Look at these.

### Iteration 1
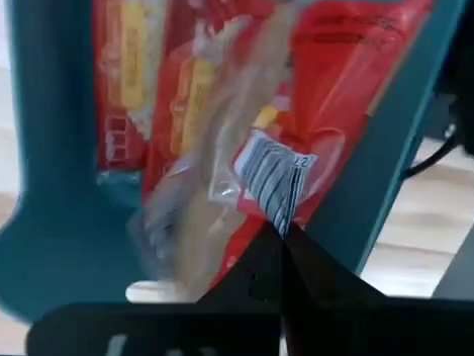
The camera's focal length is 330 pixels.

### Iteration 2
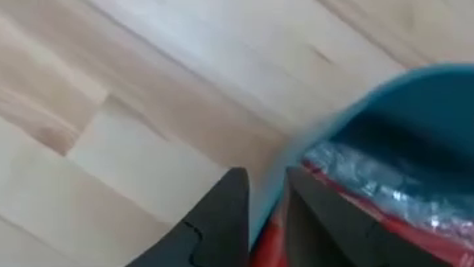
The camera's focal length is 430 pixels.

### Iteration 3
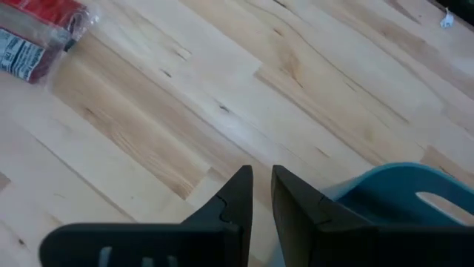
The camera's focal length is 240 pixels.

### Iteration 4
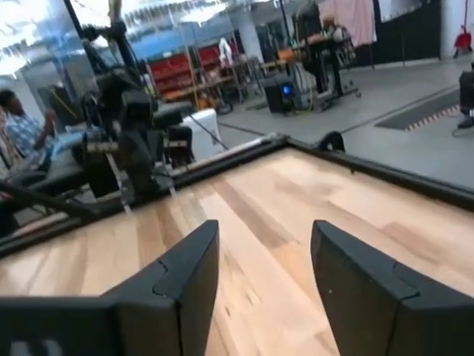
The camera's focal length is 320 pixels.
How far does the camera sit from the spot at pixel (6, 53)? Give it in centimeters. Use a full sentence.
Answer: The distance between the camera and the spot at pixel (6, 53) comes out to 393.3 cm.
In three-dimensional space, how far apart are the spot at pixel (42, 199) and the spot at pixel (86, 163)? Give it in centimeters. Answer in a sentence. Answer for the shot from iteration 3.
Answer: Going straight from the spot at pixel (42, 199) to the spot at pixel (86, 163) covers 5.0 cm.
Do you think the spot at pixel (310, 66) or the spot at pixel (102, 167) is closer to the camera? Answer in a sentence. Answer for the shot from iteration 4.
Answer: Checking the spot at pixel (310, 66) against the spot at pixel (102, 167), the one with less depth is the spot at pixel (102, 167).
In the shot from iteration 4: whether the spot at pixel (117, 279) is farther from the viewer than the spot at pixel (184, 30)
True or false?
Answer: False.
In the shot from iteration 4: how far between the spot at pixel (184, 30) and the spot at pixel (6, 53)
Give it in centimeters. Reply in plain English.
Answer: Straight-line distance, the spot at pixel (184, 30) to the spot at pixel (6, 53): 248.3 cm.
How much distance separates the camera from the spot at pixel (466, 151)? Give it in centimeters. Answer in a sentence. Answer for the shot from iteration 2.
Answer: The camera is separated from the spot at pixel (466, 151) by 20.1 cm.
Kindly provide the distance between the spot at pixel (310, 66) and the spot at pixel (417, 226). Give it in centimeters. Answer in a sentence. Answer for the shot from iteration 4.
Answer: distance from the spot at pixel (310, 66) to the spot at pixel (417, 226) is roughly 493.1 cm
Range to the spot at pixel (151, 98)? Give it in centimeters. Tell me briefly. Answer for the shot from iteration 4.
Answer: The spot at pixel (151, 98) sits 56.2 cm from the camera.
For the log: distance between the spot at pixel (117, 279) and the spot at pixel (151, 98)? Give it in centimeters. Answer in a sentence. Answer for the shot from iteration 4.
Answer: The 3D distance between the spot at pixel (117, 279) and the spot at pixel (151, 98) comes to 30.6 cm.
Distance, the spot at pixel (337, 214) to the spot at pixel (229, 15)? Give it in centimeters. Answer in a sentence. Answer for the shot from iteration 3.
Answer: A string stretched from the spot at pixel (337, 214) to the spot at pixel (229, 15) would measure 28.9 cm.
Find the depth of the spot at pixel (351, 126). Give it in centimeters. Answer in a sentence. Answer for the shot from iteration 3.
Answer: The camera sees the spot at pixel (351, 126) at a depth of 27.1 cm.
